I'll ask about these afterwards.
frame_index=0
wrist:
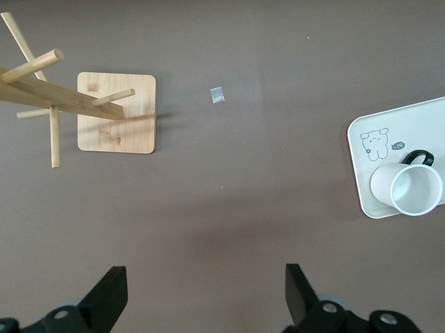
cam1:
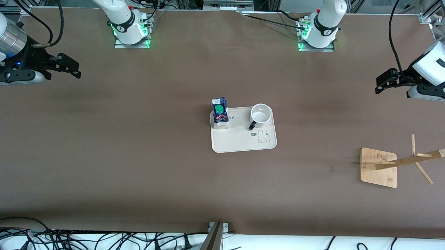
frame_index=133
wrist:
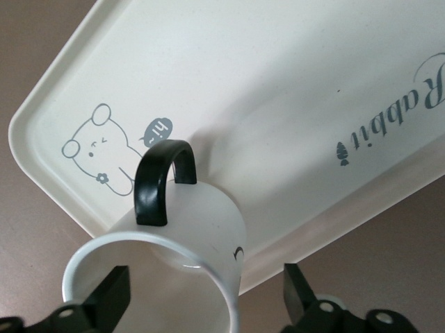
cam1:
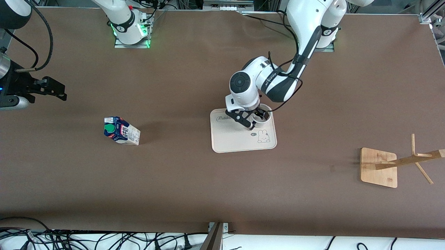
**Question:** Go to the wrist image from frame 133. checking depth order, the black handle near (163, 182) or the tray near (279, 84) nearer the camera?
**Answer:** the black handle

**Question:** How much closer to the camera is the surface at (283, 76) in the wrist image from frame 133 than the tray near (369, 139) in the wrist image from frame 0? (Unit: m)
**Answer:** 0.384 m

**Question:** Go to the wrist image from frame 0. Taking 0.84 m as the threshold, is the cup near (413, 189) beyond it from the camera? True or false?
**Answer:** false

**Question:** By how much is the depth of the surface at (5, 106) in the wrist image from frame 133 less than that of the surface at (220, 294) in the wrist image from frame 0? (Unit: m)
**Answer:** 0.378 m

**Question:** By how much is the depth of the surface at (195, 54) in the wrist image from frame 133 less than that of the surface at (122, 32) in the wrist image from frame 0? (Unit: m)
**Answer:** 0.364 m

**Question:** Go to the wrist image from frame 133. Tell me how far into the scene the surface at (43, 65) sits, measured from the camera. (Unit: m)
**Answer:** 0.196 m

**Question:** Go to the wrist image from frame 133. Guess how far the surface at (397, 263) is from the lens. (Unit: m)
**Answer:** 0.200 m

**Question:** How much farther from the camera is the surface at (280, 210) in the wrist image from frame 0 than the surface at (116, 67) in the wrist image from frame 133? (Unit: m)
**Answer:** 0.385 m

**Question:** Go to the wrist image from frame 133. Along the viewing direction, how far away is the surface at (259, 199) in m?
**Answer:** 0.201 m

